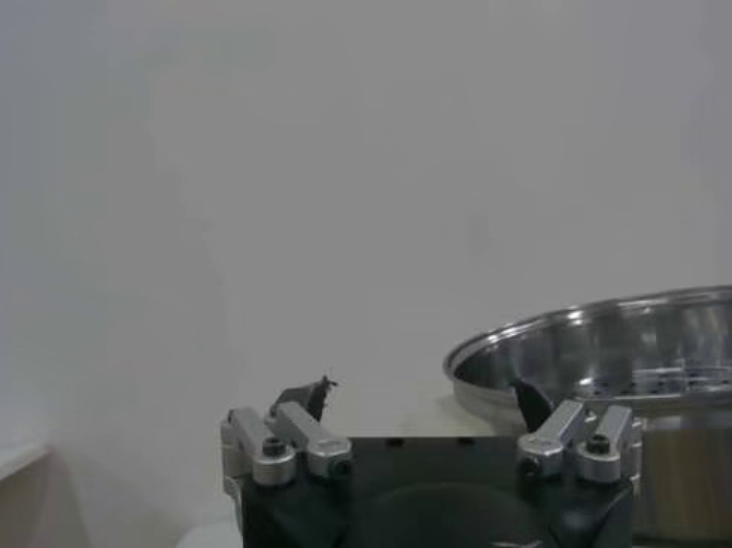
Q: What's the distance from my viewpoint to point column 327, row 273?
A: about 64.0 centimeters
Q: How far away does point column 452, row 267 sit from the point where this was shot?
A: about 63.4 centimeters
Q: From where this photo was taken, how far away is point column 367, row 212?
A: about 63.1 centimeters
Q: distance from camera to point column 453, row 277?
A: about 63.5 centimeters
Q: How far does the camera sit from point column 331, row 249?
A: about 63.7 centimeters
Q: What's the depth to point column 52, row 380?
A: about 65.8 centimeters
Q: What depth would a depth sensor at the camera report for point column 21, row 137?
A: about 62.6 centimeters
